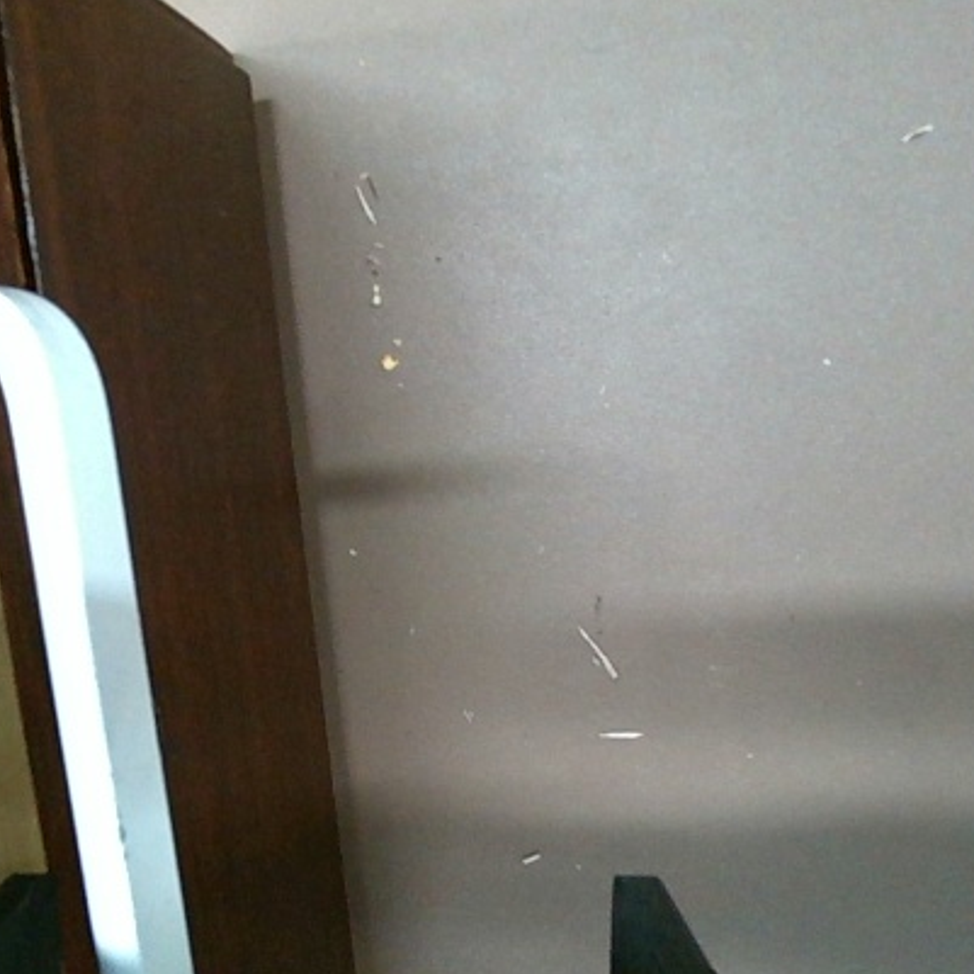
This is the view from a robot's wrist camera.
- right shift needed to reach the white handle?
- no
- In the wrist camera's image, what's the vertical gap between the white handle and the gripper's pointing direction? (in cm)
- up 8.4 cm
